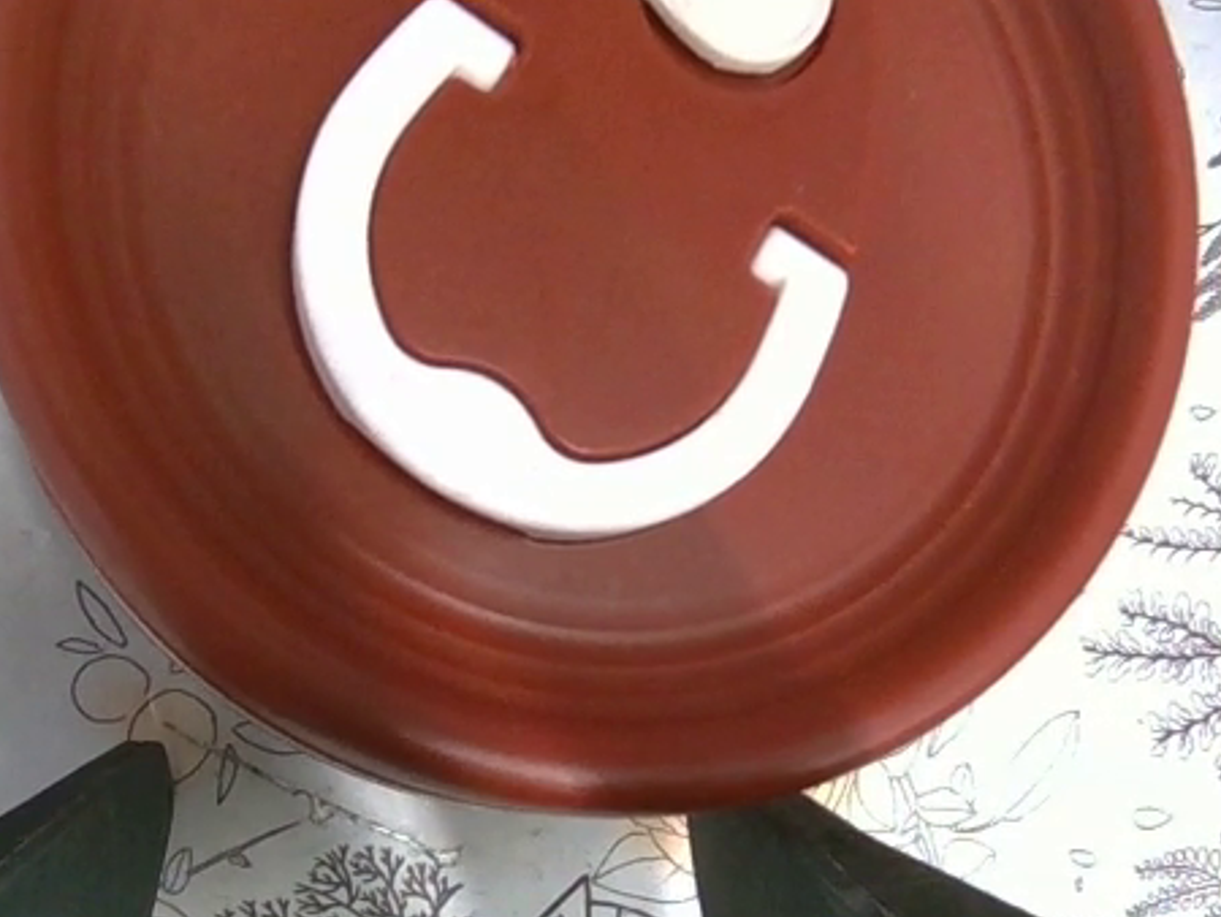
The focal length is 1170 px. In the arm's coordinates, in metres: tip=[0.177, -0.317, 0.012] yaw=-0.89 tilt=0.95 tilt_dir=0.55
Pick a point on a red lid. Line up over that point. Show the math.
Red lid: pixel (668, 666)
Where the gripper would land: (430, 770)
Gap right in the image ≈ 0.010 m
Gap up in the image ≈ 0.011 m
Image right, in the arm's axes = (cos(yaw), sin(yaw)) = (cos(-0.89), sin(-0.89)) = (0.629, -0.777)
Image up, in the arm's axes = (-sin(yaw), cos(yaw)) = (0.777, 0.629)
Move = gap right × image right + gap up × image up = 0.010 × (0.629, -0.777) + 0.011 × (0.777, 0.629) = (0.015, -0.001) m
New position = tip + move = (0.177, -0.317) + (0.015, -0.001) = (0.192, -0.318) m
Distance to move = √(0.015² + (-0.001)²) = 0.015 m
Lined up already (within 0.02 m)? 0.015 < 0.02, so yes
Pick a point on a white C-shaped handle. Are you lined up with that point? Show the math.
White C-shaped handle: pixel (446, 421)
Where the gripper would land: (430, 770)
Gap right in the image ≈ -0.009 m
Gap up in the image ≈ 0.030 m
Image right, in the arm's axes = (cos(yaw), sin(yaw)) = (cos(-0.89), sin(-0.89)) = (0.629, -0.777)
Image up, in the arm's axes = (-sin(yaw), cos(yaw)) = (0.777, 0.629)
Move = gap right × image right + gap up × image up = -0.009 × (0.629, -0.777) + 0.030 × (0.777, 0.629) = (0.018, 0.026) m
New position = tip + move = (0.177, -0.317) + (0.018, 0.026) = (0.195, -0.291) m
Distance to move = √(0.018² + 0.026²) = 0.032 m
Lined up (within 0.02 m)? 0.032 ≥ 0.02, so no
